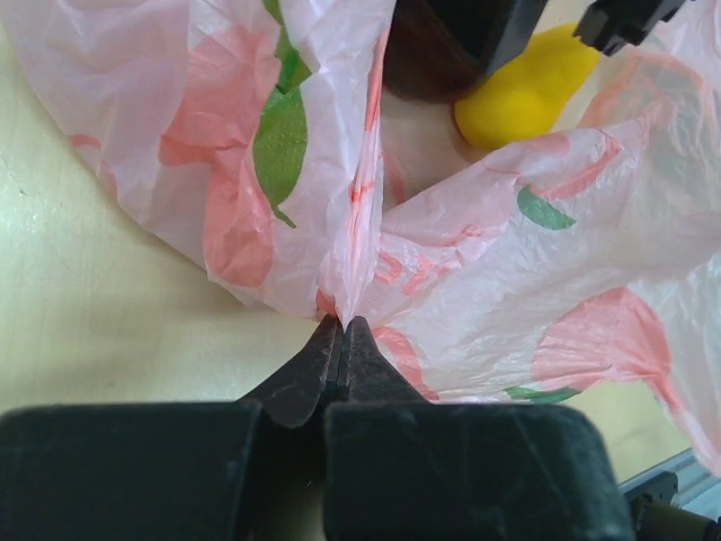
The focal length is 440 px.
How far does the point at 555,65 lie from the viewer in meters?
0.24

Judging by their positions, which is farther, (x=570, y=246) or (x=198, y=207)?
(x=570, y=246)

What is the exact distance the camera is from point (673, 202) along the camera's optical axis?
0.741 ft

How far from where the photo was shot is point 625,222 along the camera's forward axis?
0.731 feet

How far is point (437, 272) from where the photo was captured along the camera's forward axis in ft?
0.62

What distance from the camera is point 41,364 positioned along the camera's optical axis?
0.523ft

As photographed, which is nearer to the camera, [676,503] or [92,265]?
[92,265]

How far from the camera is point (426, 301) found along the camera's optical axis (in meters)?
0.19

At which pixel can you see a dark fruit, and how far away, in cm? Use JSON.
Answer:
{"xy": [423, 73], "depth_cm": 26.5}

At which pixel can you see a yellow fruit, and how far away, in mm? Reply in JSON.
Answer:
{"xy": [524, 85], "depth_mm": 252}

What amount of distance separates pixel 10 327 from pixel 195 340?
2.56 inches

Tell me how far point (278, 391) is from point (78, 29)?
15.0 cm

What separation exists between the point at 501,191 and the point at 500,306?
0.05 metres

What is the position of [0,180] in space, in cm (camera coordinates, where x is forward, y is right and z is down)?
(15.3, -12.8, -3.4)

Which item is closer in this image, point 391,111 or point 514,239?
point 514,239

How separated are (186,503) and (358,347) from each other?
0.08 metres

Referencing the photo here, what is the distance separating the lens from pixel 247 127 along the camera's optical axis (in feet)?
0.44

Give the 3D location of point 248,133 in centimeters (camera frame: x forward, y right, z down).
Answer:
(13.6, -3.6, -4.4)

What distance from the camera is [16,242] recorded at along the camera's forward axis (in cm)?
15.5
